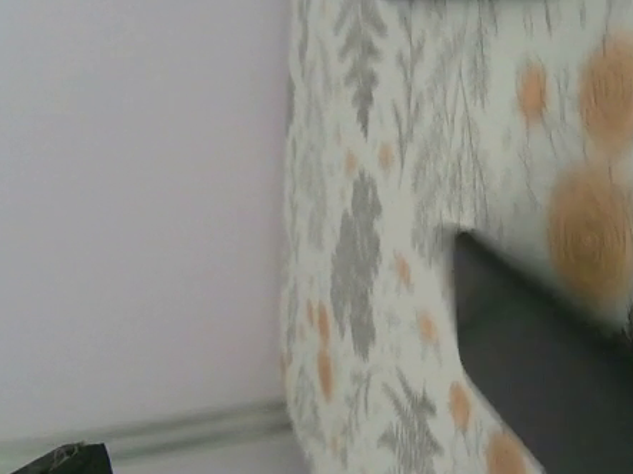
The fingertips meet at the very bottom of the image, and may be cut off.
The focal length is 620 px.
left or right from the jaws to the phone at 580,381: Right
end effector to the phone at 580,381 axial: 7 centimetres
